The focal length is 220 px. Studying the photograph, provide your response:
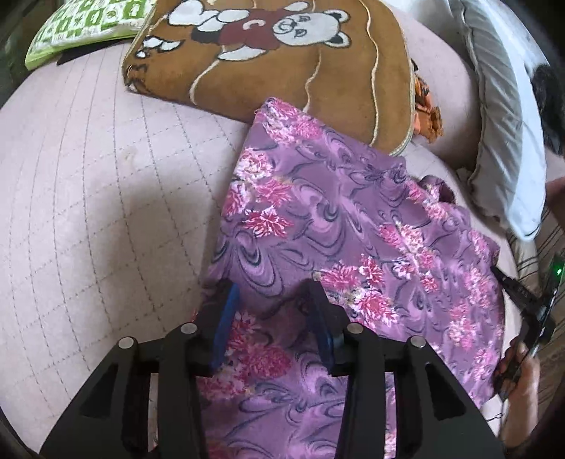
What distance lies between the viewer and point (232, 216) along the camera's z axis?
0.122 m

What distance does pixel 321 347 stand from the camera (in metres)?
0.080

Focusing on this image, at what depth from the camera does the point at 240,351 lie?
9.6 cm

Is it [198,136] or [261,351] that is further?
[198,136]

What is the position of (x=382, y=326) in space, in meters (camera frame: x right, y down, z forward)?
(0.067, 0.059, 0.112)

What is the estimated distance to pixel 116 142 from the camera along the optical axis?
14.9 cm

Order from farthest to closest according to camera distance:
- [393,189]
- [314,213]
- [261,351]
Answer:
[393,189] > [314,213] > [261,351]

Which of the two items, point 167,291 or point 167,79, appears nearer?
point 167,291

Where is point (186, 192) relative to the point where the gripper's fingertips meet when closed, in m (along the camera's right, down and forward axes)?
(-0.063, -0.062, 0.018)

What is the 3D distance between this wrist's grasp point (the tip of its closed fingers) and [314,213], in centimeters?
5.2

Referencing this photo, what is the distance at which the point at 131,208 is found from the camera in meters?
0.132

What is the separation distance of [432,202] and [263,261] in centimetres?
16.4

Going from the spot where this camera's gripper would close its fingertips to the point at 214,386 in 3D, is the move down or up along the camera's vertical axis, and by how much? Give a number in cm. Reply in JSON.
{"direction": "down", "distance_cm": 4.2}

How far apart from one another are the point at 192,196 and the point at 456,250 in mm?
248

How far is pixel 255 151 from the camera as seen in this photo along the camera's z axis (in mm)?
138

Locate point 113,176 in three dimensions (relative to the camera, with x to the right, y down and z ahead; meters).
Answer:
(-0.130, -0.044, 0.137)

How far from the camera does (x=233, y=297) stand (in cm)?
10.0

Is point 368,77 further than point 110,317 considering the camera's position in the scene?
Yes

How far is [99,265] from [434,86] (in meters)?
0.464

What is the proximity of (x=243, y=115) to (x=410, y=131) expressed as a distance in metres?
0.187

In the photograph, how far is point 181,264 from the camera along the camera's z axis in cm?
12.8

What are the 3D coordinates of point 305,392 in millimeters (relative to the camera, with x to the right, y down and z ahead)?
(17, 85, 90)

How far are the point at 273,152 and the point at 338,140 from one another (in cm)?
6.8

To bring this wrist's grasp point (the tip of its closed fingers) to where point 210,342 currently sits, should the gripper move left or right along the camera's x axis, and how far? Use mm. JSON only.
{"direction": "left", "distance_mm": 23}

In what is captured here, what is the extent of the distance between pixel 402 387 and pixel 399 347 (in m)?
0.018

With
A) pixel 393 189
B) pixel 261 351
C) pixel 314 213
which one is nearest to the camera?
pixel 261 351

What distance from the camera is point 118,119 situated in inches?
6.30
